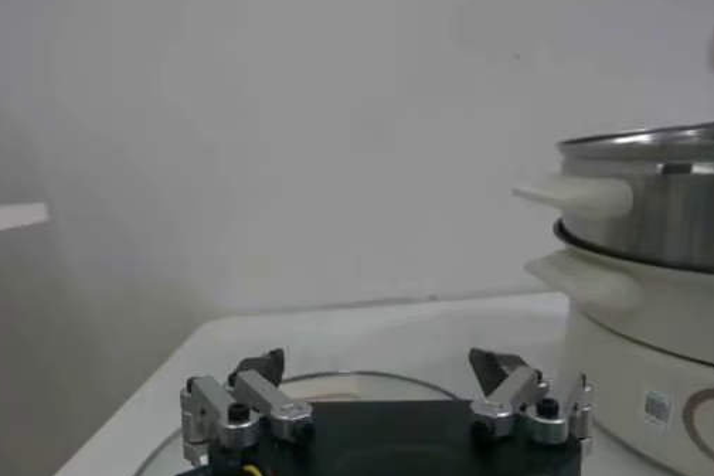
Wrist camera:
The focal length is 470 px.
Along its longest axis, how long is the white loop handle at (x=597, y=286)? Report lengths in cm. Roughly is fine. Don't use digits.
eight centimetres

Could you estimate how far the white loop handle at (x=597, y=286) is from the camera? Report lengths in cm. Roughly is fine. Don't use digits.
thirty-one centimetres

